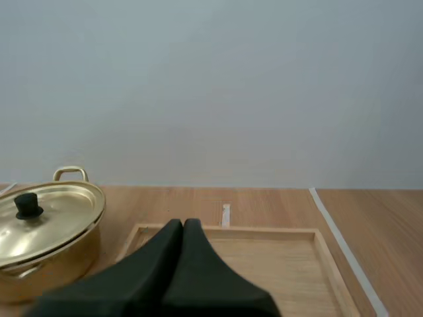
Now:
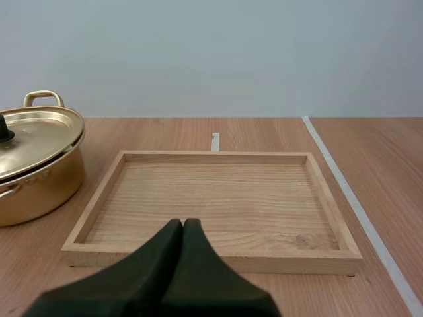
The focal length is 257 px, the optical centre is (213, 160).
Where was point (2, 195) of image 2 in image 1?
[26, 273]
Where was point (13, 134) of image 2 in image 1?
[42, 210]
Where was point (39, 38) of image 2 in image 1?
[73, 119]
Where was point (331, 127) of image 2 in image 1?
[338, 201]
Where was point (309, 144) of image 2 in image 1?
[317, 219]
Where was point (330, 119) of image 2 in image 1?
[336, 191]
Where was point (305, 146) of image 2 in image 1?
[312, 221]
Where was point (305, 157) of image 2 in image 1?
[313, 234]
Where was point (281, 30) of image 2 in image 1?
[286, 114]
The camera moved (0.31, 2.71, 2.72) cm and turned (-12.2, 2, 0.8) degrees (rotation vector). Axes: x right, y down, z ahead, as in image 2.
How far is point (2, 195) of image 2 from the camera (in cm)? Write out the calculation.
In image 1: (26, 273)
Lens distortion: small
Without the rotation = (26, 273) rotated by (12.2, -2, -0.8) degrees = (27, 217)
Parallax in x = 27 - 2 = 25 px
Pixels from centre = 27 - 213 = -186 px
Depth = (focal length · move right - pixels from centre · move ahead) / parallax = (257 · 0.31 - (-186) · 2.72) / 25 = (79.67 - (-505.92)) / 25 = 585.59 / 25 = 23.4 cm
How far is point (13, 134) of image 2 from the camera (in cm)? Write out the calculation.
In image 1: (42, 210)
Lens distortion: small
Without the rotation = (42, 210) rotated by (12.2, -2, -0.8) degrees = (33, 158)
Parallax in y = 158 - 134 = 24 px
Pixels from centre = 158 - 160 = -2 px
Depth = (focal length · move down - pixels from centre · move ahead) / parallax = (257 · 2.71 - (-2) · 2.72) / 24 = (696.47 - (-5.44)) / 24 = 701.91 / 24 = 29.2 cm
